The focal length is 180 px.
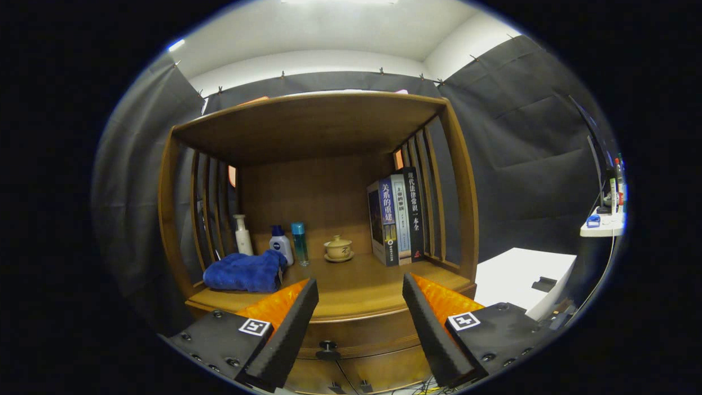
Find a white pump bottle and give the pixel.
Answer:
[242, 235]

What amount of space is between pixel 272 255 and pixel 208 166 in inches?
11.18

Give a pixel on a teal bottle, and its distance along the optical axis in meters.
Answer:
[299,242], 0.459 meters

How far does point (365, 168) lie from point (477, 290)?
21.06 inches

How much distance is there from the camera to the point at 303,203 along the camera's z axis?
1.757 feet

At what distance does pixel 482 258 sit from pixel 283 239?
43.40 inches

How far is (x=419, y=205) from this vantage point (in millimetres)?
399

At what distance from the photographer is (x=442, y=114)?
0.897 feet

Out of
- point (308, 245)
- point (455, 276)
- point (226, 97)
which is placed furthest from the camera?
point (226, 97)

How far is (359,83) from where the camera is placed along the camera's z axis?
1.059 m

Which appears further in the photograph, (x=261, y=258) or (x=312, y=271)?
(x=312, y=271)

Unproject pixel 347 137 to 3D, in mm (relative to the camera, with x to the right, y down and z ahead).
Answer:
(-9, -162, 414)

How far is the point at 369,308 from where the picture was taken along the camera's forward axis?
22.0 cm

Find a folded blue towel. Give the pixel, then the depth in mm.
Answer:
(246, 272), 271 mm

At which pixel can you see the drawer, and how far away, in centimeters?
(358,336), 19.9 centimeters

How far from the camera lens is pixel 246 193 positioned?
51.6cm

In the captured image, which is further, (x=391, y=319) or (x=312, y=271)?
(x=312, y=271)

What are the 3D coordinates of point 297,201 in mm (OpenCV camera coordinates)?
(-160, 13, 534)

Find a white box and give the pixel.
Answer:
[522, 276]

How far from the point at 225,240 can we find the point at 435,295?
0.483 meters

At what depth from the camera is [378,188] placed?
40.4 cm

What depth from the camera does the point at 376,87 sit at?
1.072 metres

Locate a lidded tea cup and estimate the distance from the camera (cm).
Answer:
(338, 248), 45.4 cm
